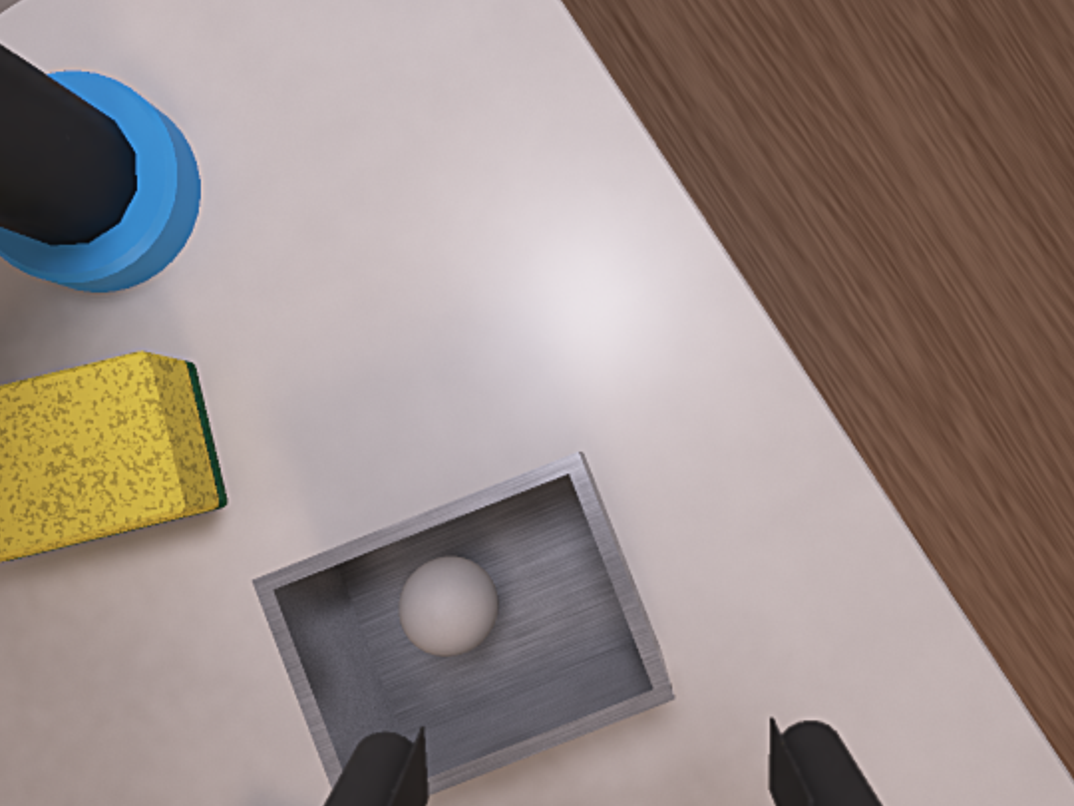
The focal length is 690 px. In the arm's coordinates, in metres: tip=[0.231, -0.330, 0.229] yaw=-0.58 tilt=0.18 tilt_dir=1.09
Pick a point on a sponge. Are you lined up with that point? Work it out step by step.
Sponge: at (62, 458)
Where the gripper would land: (601, 587)
Error right in the picture ≈ -0.211 m
Error up in the picture ≈ 0.063 m
Picture right, in the arm's axes = (cos(yaw), sin(yaw)) = (cos(-0.58), sin(-0.58)) = (0.836, -0.548)
Picture up, in the arm's axes = (-sin(yaw), cos(yaw)) = (0.548, 0.836)
Move = error right × picture right + error up × picture up = -0.211 × (0.836, -0.548) + 0.063 × (0.548, 0.836) = (-0.142, 0.168) m
New position = tip + move = (0.231, -0.330) + (-0.142, 0.168) = (0.089, -0.162) m
Length of the move = √((-0.142)² + 0.168²) = 0.220 m
Lined up (within 0.02 m)? 0.220 ≥ 0.02, so no
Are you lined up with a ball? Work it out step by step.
Ball: at (448, 605)
Where the gripper would land: (601, 587)
Error right in the picture ≈ -0.058 m
Error up in the picture ≈ 0.003 m
Picture right, in the arm's axes = (cos(yaw), sin(yaw)) = (cos(-0.58), sin(-0.58)) = (0.836, -0.548)
Picture up, in the arm's axes = (-sin(yaw), cos(yaw)) = (0.548, 0.836)
Move = error right × picture right + error up × picture up = -0.058 × (0.836, -0.548) + 0.003 × (0.548, 0.836) = (-0.047, 0.034) m
New position = tip + move = (0.231, -0.330) + (-0.047, 0.034) = (0.184, -0.296) m
Length of the move = √((-0.047)² + 0.034²) = 0.058 m
Lined up (within 0.02 m)? 0.058 ≥ 0.02, so no
